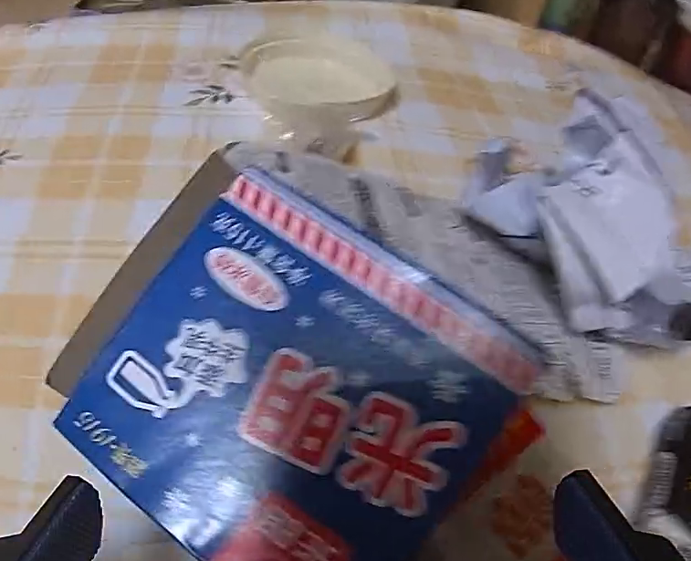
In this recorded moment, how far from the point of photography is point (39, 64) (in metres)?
0.30

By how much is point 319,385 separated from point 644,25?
577 mm

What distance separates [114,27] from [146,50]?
4.6 centimetres

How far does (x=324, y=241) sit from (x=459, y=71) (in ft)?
0.97

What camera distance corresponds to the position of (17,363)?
17.1 cm

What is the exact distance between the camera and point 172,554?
0.14m

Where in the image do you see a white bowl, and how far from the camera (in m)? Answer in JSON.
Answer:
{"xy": [319, 80], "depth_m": 0.324}

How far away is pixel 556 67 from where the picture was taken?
41.4 centimetres

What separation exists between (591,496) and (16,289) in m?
0.20

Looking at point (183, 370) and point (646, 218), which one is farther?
point (646, 218)

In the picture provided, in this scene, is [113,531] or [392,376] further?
[113,531]

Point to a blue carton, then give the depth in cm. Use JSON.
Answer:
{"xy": [300, 404], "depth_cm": 11.4}

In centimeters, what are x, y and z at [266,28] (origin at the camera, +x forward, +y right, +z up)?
(36.0, -5.3, 17.5)

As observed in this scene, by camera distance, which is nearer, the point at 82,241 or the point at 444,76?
the point at 82,241

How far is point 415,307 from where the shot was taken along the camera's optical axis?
118 millimetres

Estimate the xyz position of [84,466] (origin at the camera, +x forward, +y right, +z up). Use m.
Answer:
(0.155, -0.081, -0.057)

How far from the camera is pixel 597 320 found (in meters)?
0.19

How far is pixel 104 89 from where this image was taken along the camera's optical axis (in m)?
0.29

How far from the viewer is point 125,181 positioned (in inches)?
9.44
